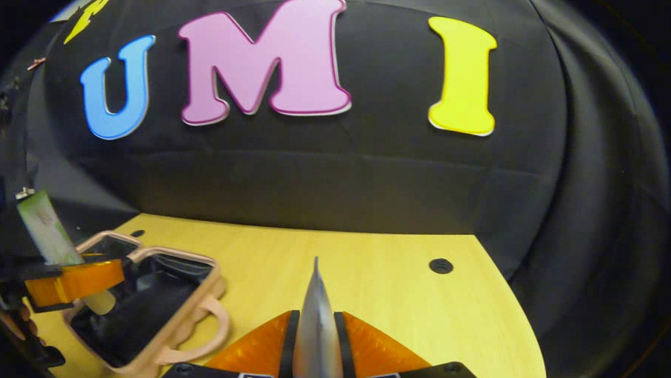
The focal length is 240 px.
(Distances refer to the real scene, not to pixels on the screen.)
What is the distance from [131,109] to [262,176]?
41.3 cm

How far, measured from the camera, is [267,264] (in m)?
0.46

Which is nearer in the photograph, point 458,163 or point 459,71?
point 459,71

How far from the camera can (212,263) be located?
361mm

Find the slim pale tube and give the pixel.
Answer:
[315, 341]

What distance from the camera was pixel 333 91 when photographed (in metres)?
0.41

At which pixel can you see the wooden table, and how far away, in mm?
[374, 283], 406 mm

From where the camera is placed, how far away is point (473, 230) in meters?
0.54

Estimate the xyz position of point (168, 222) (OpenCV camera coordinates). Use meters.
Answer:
(-0.541, 0.111, 0.633)

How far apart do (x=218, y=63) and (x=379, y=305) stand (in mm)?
592

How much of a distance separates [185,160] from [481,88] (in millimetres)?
689

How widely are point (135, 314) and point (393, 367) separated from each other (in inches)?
17.83

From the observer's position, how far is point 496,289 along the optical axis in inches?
13.85

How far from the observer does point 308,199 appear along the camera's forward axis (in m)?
0.54

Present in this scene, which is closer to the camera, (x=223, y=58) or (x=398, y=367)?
(x=398, y=367)

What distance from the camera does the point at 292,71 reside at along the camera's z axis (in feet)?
1.28

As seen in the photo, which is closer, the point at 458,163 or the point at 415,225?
the point at 458,163

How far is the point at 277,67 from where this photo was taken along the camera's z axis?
0.39 meters

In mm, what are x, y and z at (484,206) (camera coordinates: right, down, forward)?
(370, 39, 507)
